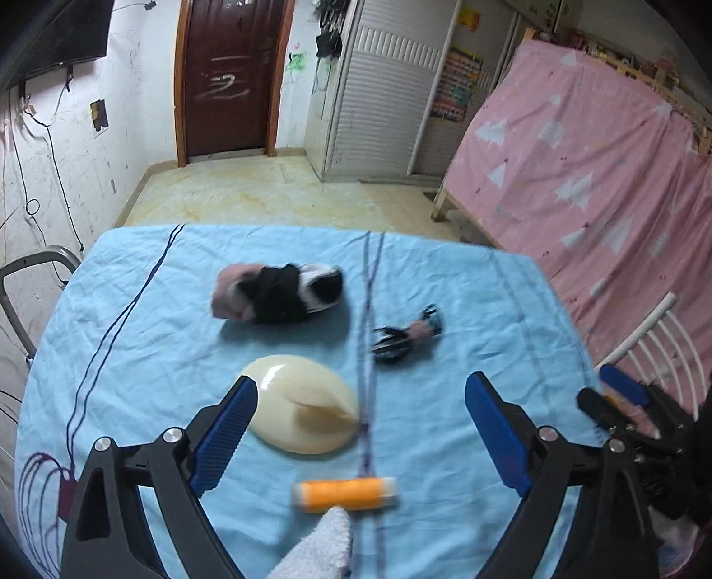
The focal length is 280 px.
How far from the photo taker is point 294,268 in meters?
0.194

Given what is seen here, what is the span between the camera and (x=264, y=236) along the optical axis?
0.265m

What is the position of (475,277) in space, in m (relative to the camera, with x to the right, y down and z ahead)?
(0.130, -0.014, 0.282)

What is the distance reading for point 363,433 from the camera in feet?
0.513

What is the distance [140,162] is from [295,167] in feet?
4.451

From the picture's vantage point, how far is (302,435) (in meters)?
0.139

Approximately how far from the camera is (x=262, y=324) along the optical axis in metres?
0.197

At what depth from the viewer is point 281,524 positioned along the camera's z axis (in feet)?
0.349

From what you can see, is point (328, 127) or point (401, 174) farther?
point (401, 174)

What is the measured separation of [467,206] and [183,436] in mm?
1760

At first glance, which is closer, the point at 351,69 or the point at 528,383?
the point at 528,383

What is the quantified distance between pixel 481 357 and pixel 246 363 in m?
0.186

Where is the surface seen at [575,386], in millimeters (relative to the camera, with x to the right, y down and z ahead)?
(229, 97, 208)

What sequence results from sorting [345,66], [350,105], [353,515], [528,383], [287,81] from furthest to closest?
1. [287,81]
2. [350,105]
3. [345,66]
4. [528,383]
5. [353,515]

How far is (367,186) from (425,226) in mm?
596

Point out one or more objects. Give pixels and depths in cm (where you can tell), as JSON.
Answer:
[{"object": "orange thread spool", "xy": [343, 491]}, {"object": "cream oval dish", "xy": [304, 402], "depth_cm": 13.5}]

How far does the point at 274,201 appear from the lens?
67.13 inches

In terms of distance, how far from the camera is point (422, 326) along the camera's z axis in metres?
0.205
